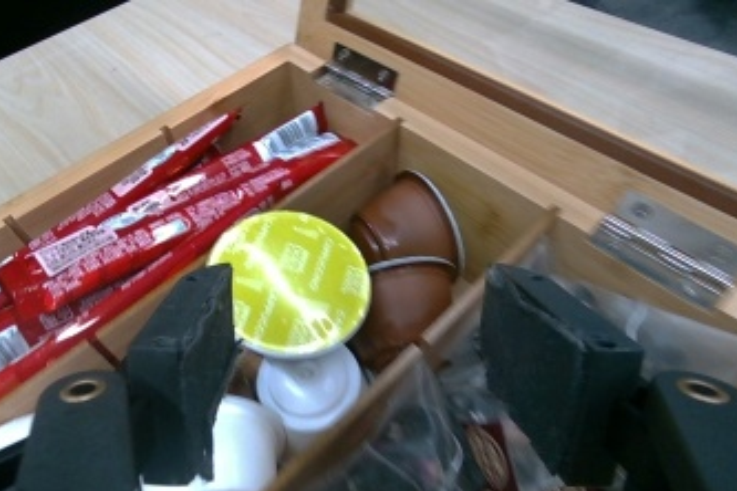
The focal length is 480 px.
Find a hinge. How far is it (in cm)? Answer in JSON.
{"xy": [669, 248], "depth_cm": 14.8}
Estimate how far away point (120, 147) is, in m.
0.198
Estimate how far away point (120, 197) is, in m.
0.183
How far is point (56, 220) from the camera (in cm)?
18.8
